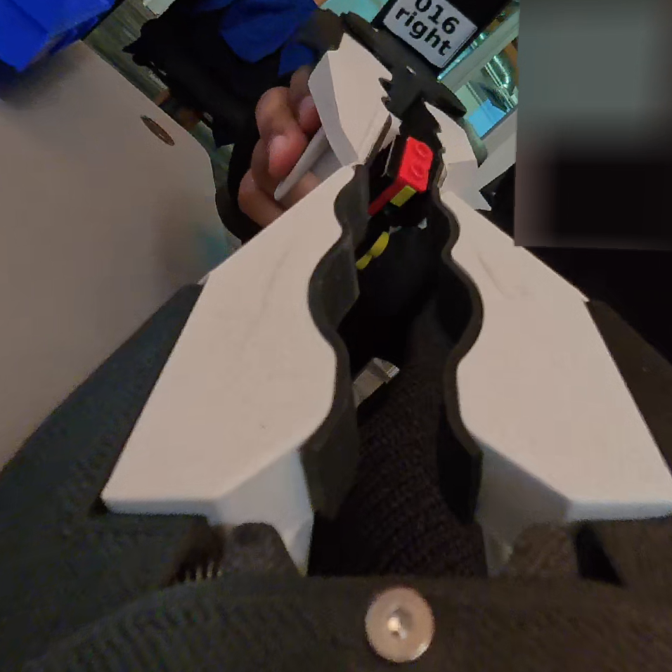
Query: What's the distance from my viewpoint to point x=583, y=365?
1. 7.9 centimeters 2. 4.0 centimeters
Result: 1.
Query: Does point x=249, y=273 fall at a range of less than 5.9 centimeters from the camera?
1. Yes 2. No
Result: 2.
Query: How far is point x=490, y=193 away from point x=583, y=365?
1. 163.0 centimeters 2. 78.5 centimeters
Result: 2.
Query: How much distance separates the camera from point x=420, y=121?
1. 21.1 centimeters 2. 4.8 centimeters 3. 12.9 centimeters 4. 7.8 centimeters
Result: 1.
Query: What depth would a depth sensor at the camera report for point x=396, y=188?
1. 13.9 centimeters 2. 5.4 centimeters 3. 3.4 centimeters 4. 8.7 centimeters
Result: 1.
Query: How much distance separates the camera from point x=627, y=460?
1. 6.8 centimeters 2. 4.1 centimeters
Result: 1.
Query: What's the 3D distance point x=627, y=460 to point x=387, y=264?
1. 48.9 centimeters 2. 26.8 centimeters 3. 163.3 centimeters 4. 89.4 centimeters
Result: 2.
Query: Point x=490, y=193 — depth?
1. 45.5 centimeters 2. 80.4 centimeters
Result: 2.
